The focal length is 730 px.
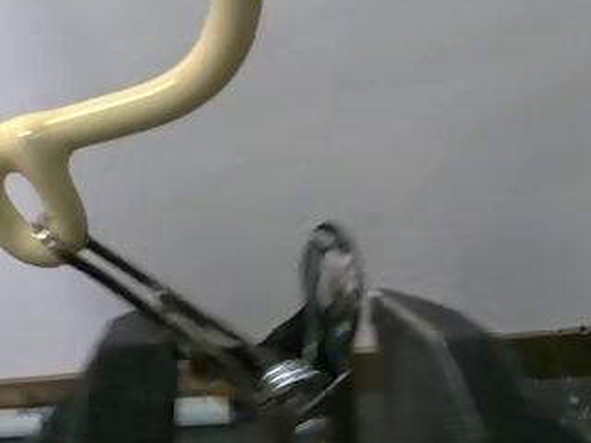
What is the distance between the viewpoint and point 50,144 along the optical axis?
12.8cm

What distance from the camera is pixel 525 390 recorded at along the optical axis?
3.12 inches

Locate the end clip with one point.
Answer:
(327, 299)

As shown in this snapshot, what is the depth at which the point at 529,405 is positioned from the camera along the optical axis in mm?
77

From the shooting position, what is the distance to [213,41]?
11.3 centimetres
